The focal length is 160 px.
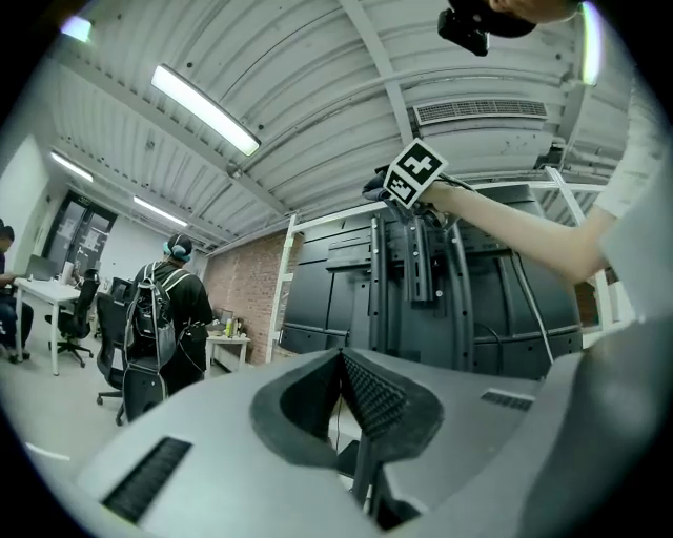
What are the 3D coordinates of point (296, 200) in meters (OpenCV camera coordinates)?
(-0.650, -1.129, 2.381)

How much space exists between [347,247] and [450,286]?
1.201ft

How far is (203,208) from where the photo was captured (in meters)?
2.566

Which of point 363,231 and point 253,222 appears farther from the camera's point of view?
point 253,222

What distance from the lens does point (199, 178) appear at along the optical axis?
5.987 feet

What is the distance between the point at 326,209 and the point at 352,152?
85.4 centimetres

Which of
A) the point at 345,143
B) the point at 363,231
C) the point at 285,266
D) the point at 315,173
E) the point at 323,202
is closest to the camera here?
the point at 363,231

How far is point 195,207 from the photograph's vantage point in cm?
251.3

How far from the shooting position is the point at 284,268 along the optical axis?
115.8cm

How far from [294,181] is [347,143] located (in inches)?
36.02

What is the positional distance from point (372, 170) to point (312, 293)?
1.765 m

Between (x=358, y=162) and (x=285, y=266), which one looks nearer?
(x=285, y=266)

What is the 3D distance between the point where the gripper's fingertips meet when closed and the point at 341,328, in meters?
0.485

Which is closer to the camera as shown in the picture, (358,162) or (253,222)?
(358,162)

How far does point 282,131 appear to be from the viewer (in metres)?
1.297

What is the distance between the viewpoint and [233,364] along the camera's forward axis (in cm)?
212.4

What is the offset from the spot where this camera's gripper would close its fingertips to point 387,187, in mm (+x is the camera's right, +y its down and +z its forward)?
(83, -202, 148)

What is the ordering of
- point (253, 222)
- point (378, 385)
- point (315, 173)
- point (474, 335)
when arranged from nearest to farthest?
1. point (378, 385)
2. point (474, 335)
3. point (315, 173)
4. point (253, 222)

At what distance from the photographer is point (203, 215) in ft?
9.267

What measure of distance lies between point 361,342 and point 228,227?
407.3 centimetres

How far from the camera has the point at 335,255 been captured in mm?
602

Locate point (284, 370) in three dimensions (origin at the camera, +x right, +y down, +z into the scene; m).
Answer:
(-0.029, 0.055, 0.077)

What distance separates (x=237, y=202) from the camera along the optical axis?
2450 mm

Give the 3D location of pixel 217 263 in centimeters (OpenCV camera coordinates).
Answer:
(-328.6, -20.0, 377.6)

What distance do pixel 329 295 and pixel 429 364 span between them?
0.432 m

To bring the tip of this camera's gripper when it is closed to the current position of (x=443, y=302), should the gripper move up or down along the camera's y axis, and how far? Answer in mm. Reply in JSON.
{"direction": "down", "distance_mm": 35}

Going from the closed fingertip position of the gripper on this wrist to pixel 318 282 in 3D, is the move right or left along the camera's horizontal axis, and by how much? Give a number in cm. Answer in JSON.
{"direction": "left", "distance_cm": 9.2}
